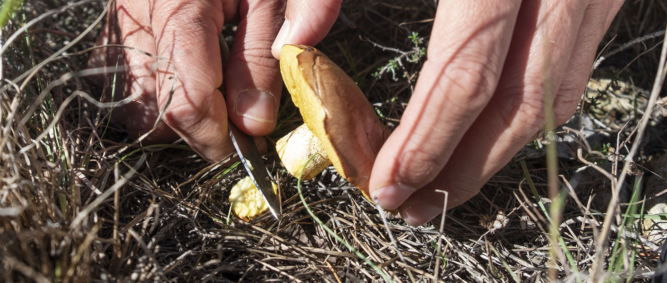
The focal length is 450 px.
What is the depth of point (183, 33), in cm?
14.9
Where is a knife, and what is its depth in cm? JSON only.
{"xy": [255, 167], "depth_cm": 15.6}
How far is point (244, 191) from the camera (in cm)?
15.6
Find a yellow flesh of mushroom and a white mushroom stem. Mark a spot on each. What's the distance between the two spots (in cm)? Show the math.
Yellow flesh of mushroom: pixel (248, 199), depth ≈ 15.4 cm
White mushroom stem: pixel (302, 153), depth ≈ 14.5 cm
Difference in the image plane ≈ 2.5 cm
Depth difference = 15.4 − 14.5 = 0.9 cm
Total distance = √(difference in the image plane² + depth difference²) = √(2.5² + 0.9²) = 2.7 cm
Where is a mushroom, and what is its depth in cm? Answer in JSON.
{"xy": [328, 119], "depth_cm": 11.6}
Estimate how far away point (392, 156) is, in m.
0.125
